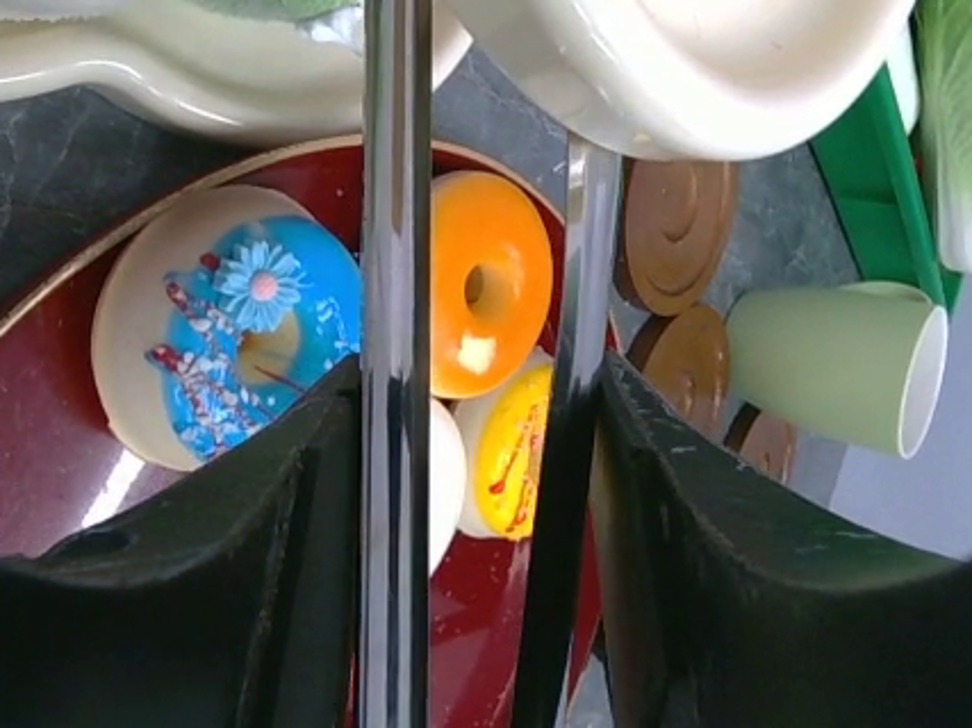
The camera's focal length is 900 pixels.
Question: If the pale green mug is going to bump into the blue donut by moving sideways, it has to move which way in the picture, left or right?
A. left B. right
Answer: A.

Question: Relative to the gripper in the camera image, which side does the pale green mug occupy, right or left?
A. left B. right
Answer: B.

Question: If the centre marker had to be moved to sit on the blue donut, should the marker go right or left?
A. right B. left
Answer: B.

Question: Suppose a depth sensor read the blue donut as exactly as far away as the pale green mug, and the reading for the pale green mug was accurate. Was the reading for the blue donut too low or too high?
A. too low B. too high
Answer: B.

Question: For the blue donut and the pale green mug to be equally far from the camera by moving only the pale green mug, should the pale green mug go away from the camera or toward the camera?
A. toward the camera B. away from the camera
Answer: A.

